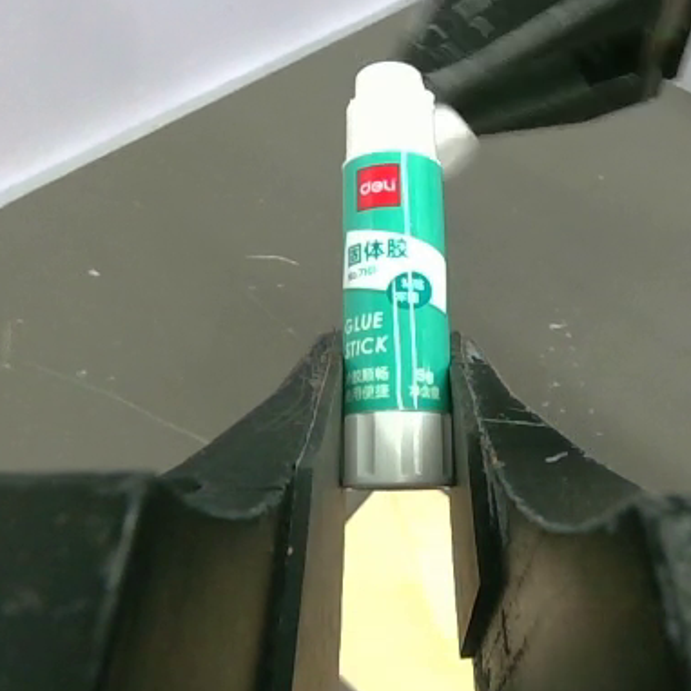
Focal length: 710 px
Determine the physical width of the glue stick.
19 mm
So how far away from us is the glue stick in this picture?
126 mm
